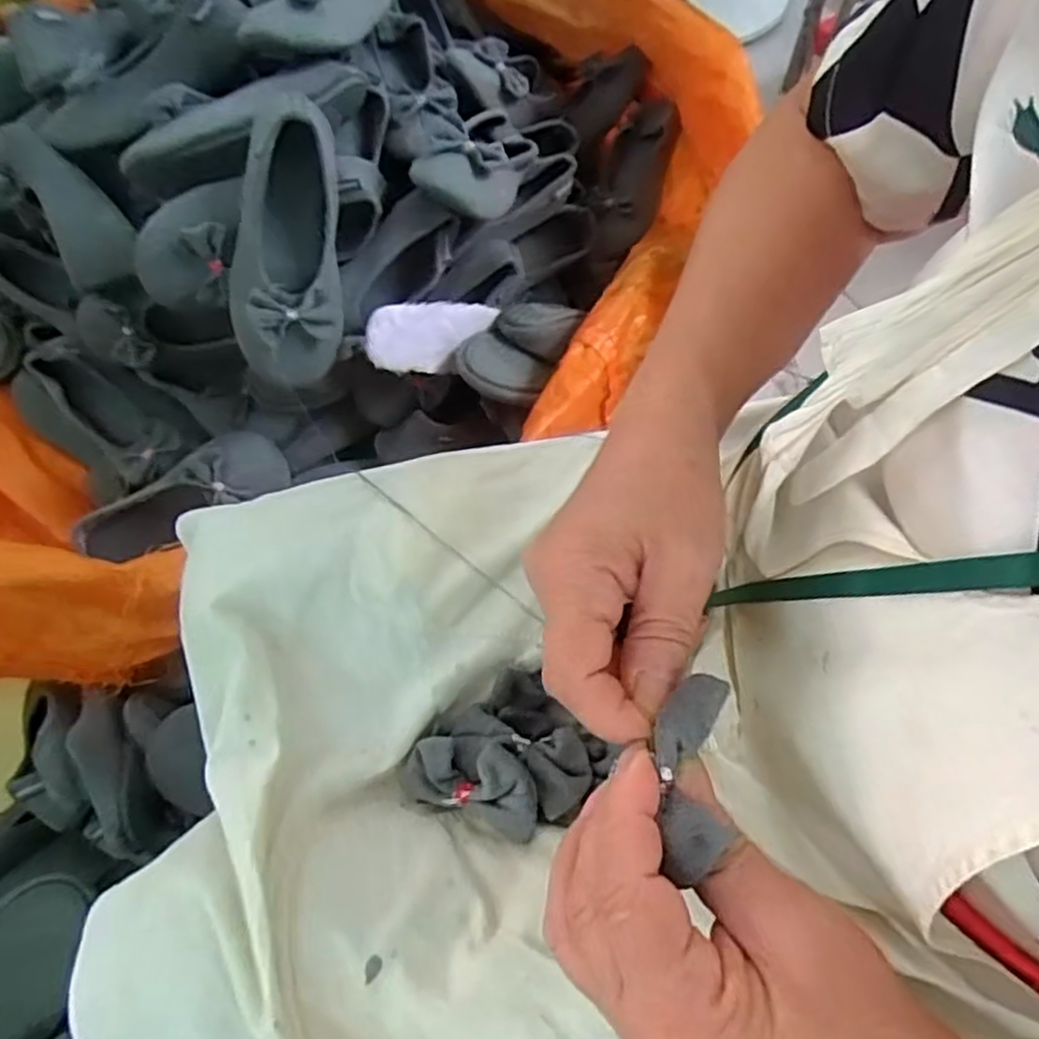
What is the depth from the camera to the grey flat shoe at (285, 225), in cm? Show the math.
Opposite edges: (276, 95), (289, 392)
True size parallel to the image plane: about 26.4 cm
Size in the image = sqrt((289 - 276)^2 + (392 - 95)^2) = 297 px
Focal length: about 730 px
Distance = focal length * true size / size in the image = 730 * 26.4 / 297 = 64.9 cm
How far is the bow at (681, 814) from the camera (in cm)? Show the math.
Opposite edges: (687, 675), (700, 883)
True size parallel to the image plane: about 6.7 cm
Size in the image = sqrt((700 - 687)^2 + (883 - 675)^2) = 208 px
Distance = focal length * true size / size in the image = 730 * 6.7 / 208 = 23.5 cm
